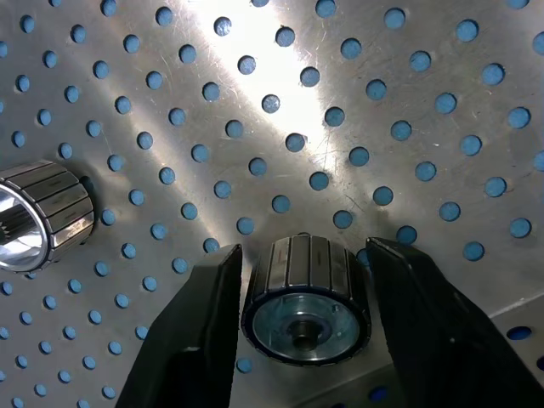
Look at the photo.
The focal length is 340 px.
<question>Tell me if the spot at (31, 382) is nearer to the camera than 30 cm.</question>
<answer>yes</answer>
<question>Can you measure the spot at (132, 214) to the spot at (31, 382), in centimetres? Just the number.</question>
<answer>10.1</answer>
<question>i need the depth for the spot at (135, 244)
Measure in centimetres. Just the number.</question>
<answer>12.8</answer>
